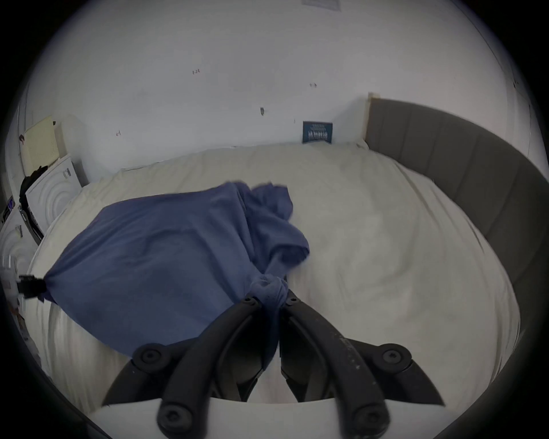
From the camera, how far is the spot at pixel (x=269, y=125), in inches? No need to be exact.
31
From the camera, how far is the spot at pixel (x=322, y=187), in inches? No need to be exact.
15
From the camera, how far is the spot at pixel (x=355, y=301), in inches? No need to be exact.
7
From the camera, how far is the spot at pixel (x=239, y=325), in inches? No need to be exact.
3
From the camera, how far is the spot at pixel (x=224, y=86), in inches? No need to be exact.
25
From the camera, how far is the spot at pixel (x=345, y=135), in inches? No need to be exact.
33
